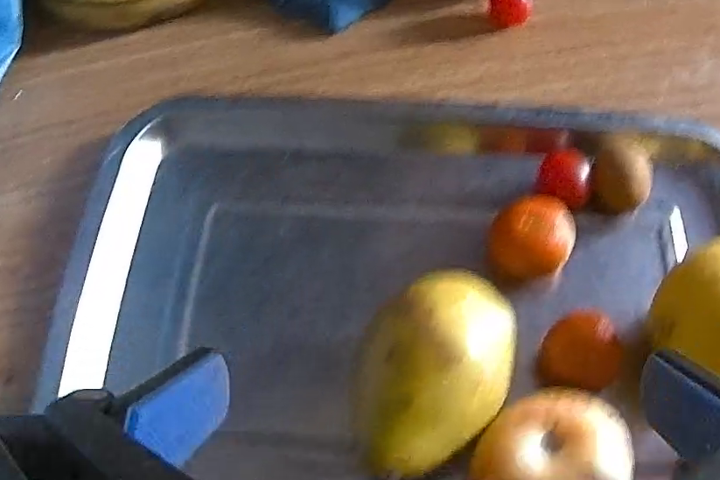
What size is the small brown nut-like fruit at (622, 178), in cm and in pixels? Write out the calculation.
Real size: about 3.2 cm
Endpoints: (622, 137), (622, 213)
Size in pixels = 213 - 137 = 76 px
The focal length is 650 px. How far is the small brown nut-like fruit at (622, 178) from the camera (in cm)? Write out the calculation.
Depth = focal length * real size / size in pixels = 650 * 3.2 / 76 = 27.4 cm
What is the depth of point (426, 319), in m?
0.20
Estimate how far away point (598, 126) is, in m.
0.28
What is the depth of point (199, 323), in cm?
24.1
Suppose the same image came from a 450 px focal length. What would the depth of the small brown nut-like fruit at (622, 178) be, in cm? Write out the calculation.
Depth = focal length * real size / size in pixels = 450 * 3.2 / 76 = 18.9 cm
